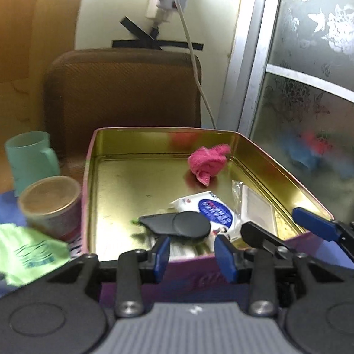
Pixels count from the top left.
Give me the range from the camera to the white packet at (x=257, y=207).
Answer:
It's 30.2 cm away.
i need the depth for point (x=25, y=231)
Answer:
The depth is 21.2 cm.
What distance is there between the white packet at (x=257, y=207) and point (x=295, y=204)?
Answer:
It's about 7.7 cm.
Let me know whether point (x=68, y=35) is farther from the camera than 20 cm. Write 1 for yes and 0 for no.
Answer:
1
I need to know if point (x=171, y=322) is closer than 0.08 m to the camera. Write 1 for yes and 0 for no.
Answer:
1
